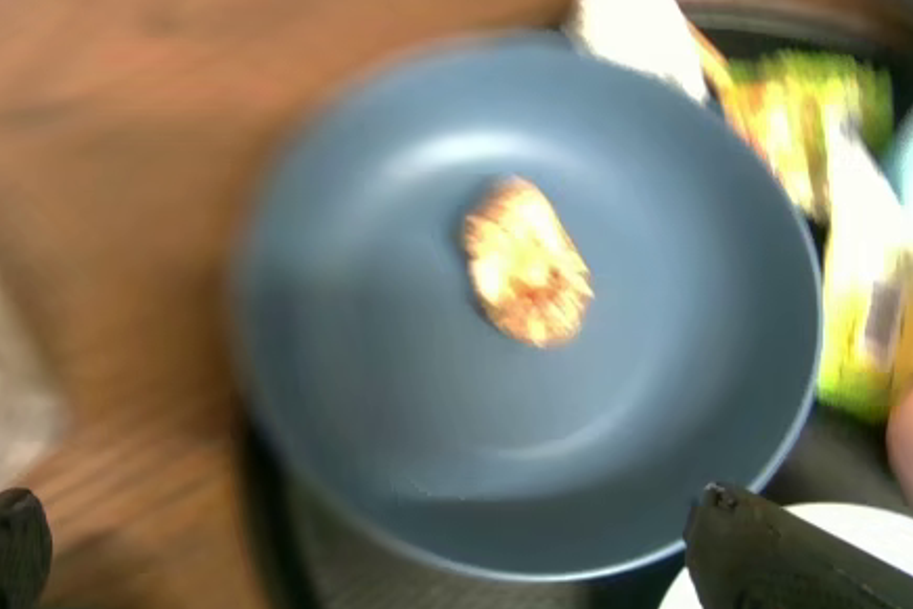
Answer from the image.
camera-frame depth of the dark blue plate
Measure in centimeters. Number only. 25.7
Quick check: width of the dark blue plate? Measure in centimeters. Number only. 19.7
